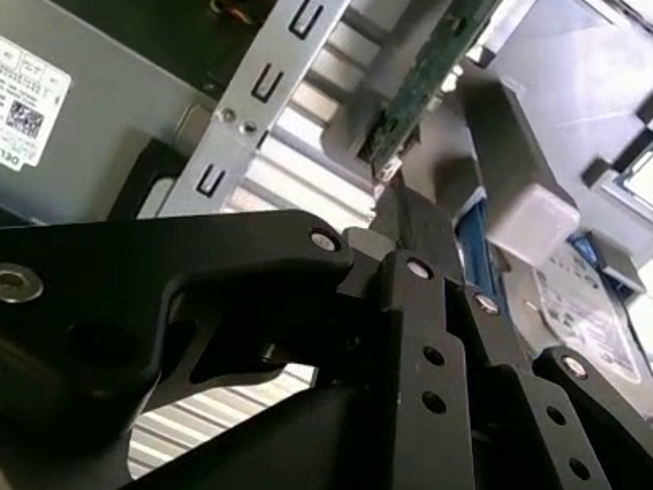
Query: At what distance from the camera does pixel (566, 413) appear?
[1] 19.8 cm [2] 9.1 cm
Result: 2
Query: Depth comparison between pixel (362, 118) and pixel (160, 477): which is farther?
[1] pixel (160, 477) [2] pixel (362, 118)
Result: 2
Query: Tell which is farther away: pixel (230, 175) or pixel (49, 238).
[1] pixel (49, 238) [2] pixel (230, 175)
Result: 2
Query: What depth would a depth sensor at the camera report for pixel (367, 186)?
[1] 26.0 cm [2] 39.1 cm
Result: 2
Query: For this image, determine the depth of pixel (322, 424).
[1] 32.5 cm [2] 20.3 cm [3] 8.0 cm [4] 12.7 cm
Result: 3
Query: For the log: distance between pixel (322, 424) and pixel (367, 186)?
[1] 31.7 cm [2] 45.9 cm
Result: 1
